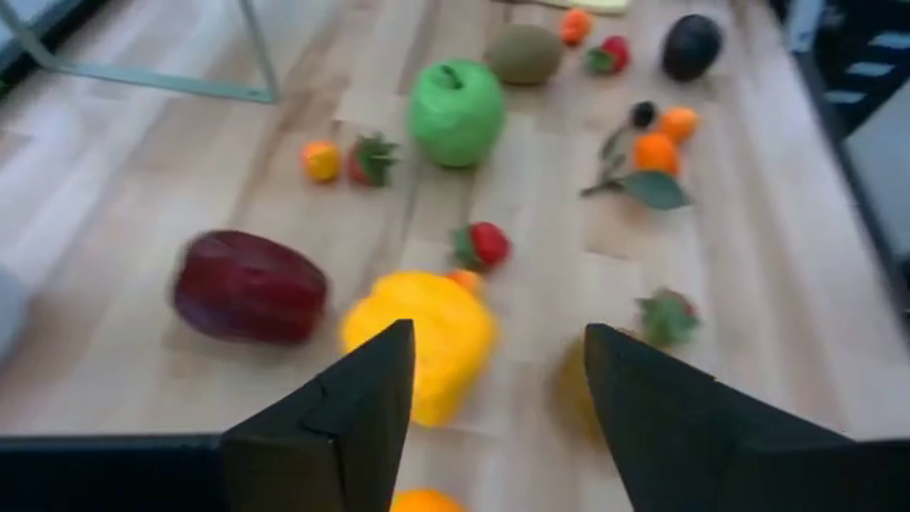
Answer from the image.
Tap the green apple at column 457, row 113 on its right side, camera view. Does the green apple at column 457, row 113 end up closer or farther, relative to the maroon fruit at column 250, row 289?
[A] farther
[B] closer
B
In a left-to-right scan of the image, is the maroon fruit at column 250, row 289 met after or before the midpoint?
[A] after
[B] before
B
If the items were listed from top to bottom as they appear in the image, would the maroon fruit at column 250, row 289 come after the green apple at column 457, row 113?
[A] no
[B] yes
B
